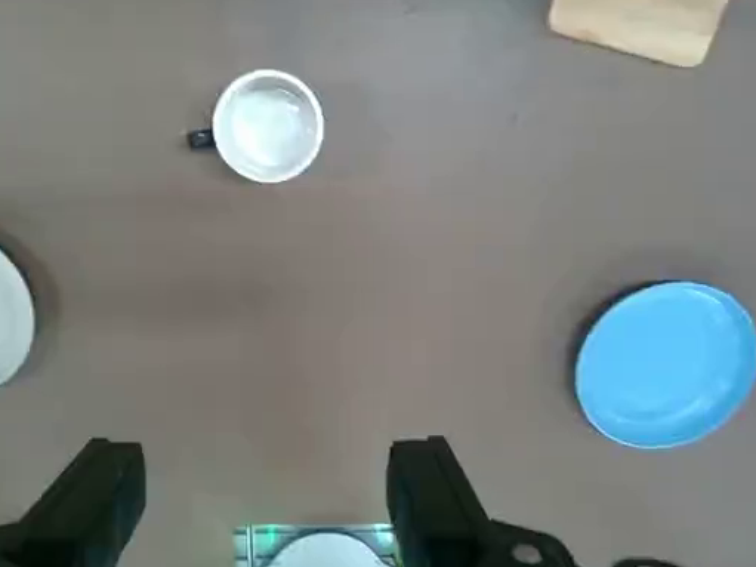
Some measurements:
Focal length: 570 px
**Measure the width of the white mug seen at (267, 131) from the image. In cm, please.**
Roughly 9.7cm

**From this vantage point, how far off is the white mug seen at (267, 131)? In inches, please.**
Roughly 22.4in

